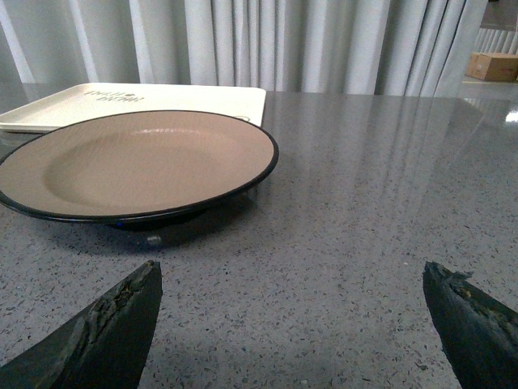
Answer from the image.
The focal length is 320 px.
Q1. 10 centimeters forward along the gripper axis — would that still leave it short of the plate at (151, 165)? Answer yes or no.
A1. yes

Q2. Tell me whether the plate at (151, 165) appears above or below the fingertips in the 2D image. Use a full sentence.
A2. In the 2D image, the plate at (151, 165) is above the fingertips.

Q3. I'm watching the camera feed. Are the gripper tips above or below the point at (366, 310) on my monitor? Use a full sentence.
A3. In the photo, the gripper tips are above the point at (366, 310).

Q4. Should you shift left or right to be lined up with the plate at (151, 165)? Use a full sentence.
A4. In the photo, the plate at (151, 165) is found to the left of the gripper.

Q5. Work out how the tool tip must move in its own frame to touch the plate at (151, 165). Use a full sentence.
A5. Measured from the fingertips in gripper coordinates, the plate at (151, 165) lies 11.2 centimeters to the left, 5.8 centimeters down and 20.8 centimeters forward.

